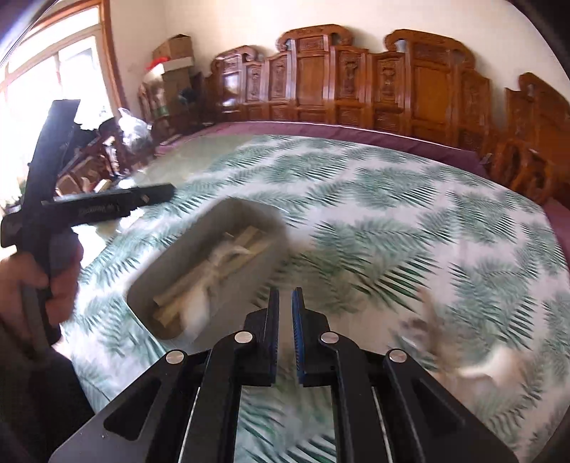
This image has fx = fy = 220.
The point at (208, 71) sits 1.48 m from the camera.
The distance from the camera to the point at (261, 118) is 1.43 m.
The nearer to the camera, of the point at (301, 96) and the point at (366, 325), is the point at (366, 325).
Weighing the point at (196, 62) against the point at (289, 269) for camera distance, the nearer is the point at (289, 269).
